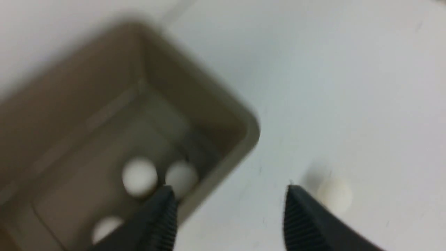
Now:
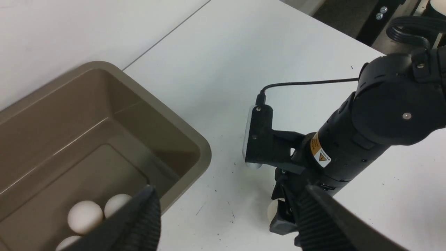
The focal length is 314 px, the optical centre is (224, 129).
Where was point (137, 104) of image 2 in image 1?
[176, 72]
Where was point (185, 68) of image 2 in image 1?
[227, 33]
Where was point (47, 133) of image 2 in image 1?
[81, 103]
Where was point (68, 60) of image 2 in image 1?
[102, 22]
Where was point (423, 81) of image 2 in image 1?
moved
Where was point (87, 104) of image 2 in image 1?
[123, 72]
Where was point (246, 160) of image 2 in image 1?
moved
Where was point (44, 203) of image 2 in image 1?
[79, 177]
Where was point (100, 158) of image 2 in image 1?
[136, 131]
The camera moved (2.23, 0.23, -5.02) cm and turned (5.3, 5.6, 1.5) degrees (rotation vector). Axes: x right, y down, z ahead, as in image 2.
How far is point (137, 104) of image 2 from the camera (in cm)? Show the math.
Same point in image 1: (176, 72)
Lens distortion: small
Corrected for the turn = (176, 72) rotated by (-5.3, -5.6, -1.5) degrees = (144, 102)
Shift in x = 144 - 137 = 7 px, too small to triangulate
Depth by eye ≈ 44.0 cm
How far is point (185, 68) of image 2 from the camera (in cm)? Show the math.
Same point in image 1: (227, 33)
Lens distortion: small
Corrected for the turn = (227, 33) rotated by (-5.3, -5.6, -1.5) degrees = (194, 64)
Shift in x = 194 - 185 = 9 px, too small to triangulate
Depth by eye ≈ 58.4 cm
